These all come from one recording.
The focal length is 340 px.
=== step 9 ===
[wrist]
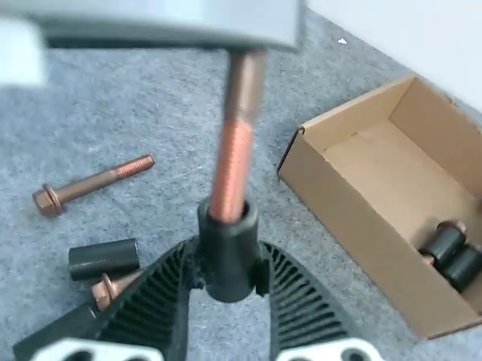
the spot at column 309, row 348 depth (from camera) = 7.6 cm
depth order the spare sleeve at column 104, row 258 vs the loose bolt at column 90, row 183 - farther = the loose bolt
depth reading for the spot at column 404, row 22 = 39.2 cm
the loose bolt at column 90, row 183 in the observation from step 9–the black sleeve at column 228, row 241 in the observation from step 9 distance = 14.6 cm
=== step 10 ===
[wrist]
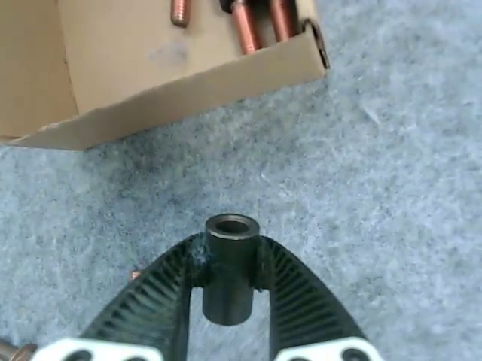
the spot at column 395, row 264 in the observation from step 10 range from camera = 14.8 cm
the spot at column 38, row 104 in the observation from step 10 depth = 17.8 cm
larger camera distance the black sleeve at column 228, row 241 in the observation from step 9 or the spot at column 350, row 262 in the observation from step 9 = the spot at column 350, row 262 in the observation from step 9
